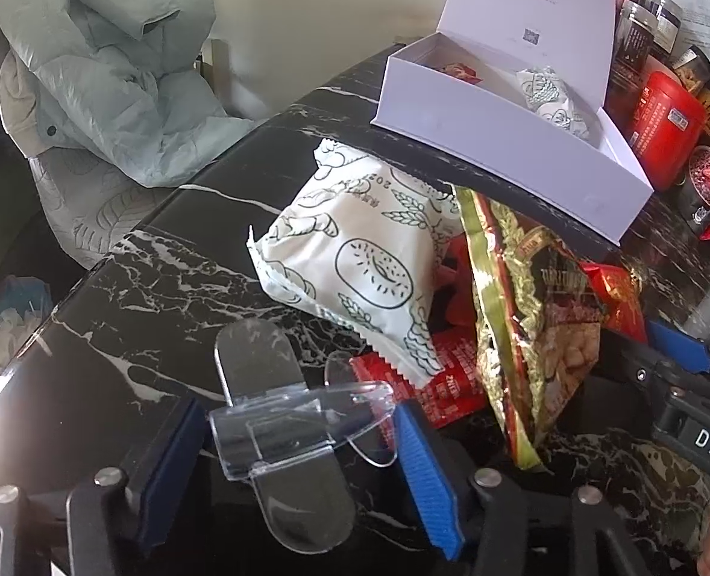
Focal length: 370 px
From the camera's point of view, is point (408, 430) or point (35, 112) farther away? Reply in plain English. Point (35, 112) is further.
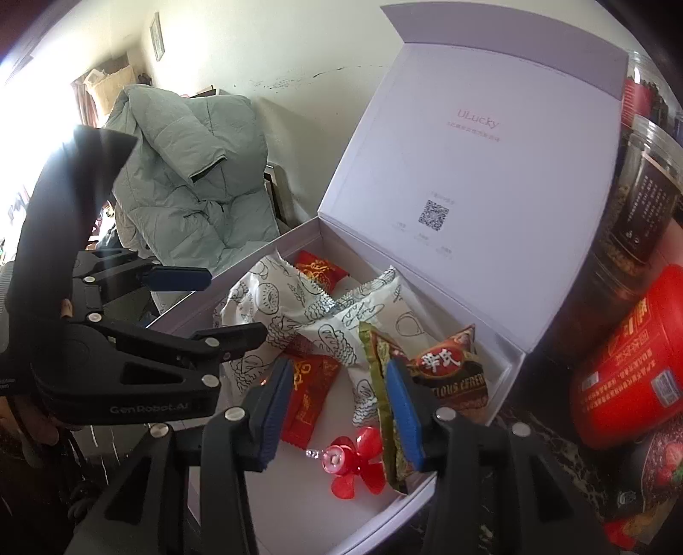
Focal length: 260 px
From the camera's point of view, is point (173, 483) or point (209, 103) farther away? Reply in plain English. Point (209, 103) is further.
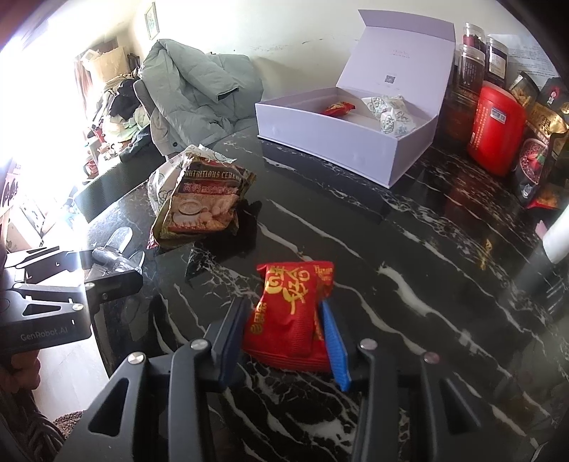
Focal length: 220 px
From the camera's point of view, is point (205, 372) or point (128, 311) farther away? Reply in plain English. Point (128, 311) is further.
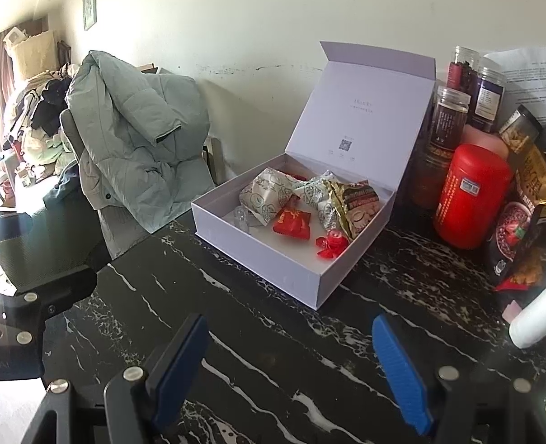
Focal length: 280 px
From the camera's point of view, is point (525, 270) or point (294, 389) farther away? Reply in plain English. Point (525, 270) is further.
